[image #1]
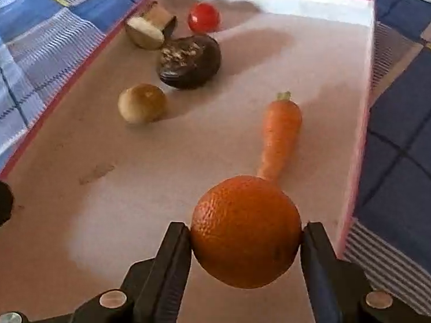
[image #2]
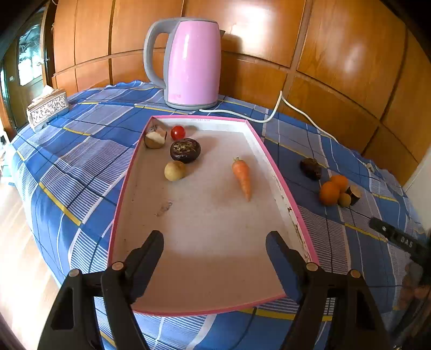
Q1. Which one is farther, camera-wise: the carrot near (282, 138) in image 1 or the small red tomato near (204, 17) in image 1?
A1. It's the small red tomato.

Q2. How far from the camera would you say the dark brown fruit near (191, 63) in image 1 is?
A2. Roughly 8.6 inches.

